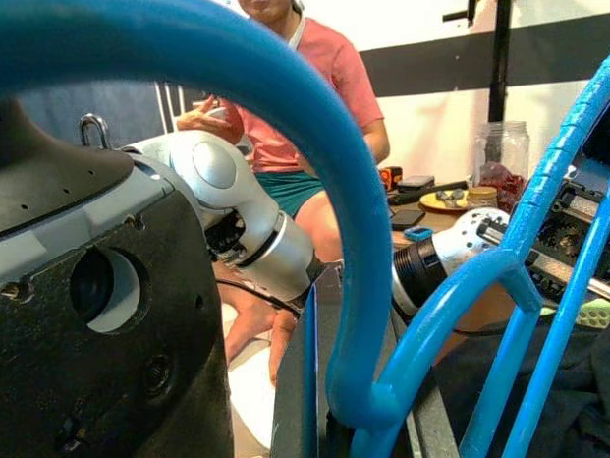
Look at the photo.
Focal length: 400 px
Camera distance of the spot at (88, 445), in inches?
Approximately 7.1 in.

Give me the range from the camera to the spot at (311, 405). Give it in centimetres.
Maybe 6.5 cm.

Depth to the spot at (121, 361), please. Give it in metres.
0.193 m or so.

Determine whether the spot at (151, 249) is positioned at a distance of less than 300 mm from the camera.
Yes

